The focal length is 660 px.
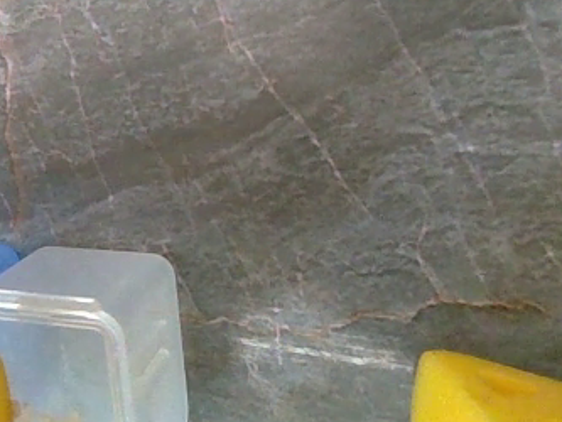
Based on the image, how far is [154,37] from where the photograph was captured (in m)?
0.094

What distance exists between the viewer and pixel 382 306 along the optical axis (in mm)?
101

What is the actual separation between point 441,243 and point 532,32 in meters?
0.031

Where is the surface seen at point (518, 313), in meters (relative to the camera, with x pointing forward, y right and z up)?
(0.097, 0.032, -0.014)

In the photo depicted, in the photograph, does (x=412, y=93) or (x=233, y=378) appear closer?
(x=412, y=93)

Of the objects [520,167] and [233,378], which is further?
[233,378]

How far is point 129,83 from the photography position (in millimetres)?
98

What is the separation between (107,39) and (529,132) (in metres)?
0.061

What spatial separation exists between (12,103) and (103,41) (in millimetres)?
21

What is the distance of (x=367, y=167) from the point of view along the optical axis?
3.70 inches

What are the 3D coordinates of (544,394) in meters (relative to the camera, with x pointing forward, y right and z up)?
(0.083, 0.030, -0.021)

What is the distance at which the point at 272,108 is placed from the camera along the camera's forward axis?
9.4cm

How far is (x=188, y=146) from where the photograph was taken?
99 millimetres

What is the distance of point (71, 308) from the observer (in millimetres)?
89

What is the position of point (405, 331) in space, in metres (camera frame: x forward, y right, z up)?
(0.101, 0.018, -0.017)

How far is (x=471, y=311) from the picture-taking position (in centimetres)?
9.8

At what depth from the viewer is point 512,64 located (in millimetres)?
85

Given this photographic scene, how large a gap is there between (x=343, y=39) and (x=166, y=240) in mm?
42

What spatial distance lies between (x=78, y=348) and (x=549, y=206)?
0.215 ft

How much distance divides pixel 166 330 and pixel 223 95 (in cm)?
3.8
